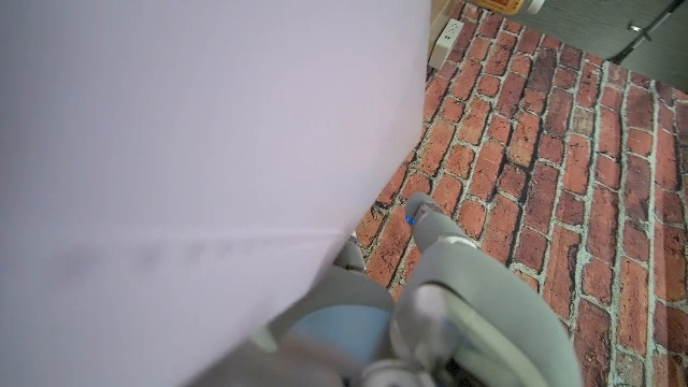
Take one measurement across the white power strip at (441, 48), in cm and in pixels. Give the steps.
Actual span ≈ 16.1 cm
Opposite edges: (433, 67), (456, 20)
Span in the image = √((456 − 433)² + (67 − 20)²) = 52 px
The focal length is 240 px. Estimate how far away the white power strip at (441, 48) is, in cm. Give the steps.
Distance = focal length × actual span / span in the image = 240 × 16.1 / 52 = 74.3 cm
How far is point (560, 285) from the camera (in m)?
0.510
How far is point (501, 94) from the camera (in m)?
0.747
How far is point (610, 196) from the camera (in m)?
0.601
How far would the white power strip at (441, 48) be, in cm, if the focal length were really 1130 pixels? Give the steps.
Distance = focal length × actual span / span in the image = 1130 × 16.1 / 52 = 349.9 cm
